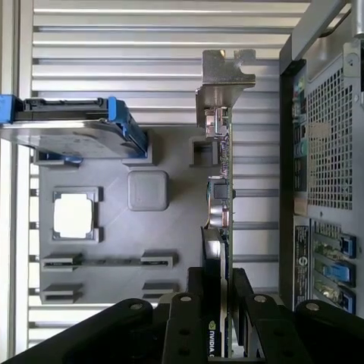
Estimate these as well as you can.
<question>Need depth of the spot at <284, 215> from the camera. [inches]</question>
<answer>13.2 inches</answer>
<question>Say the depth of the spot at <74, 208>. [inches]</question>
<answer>13.4 inches</answer>
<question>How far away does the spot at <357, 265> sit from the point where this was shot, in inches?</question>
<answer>8.0 inches</answer>
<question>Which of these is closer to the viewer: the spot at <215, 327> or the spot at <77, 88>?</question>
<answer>the spot at <215, 327></answer>
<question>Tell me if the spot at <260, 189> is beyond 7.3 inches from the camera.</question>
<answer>yes</answer>
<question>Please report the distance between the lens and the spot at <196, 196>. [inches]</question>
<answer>13.9 inches</answer>
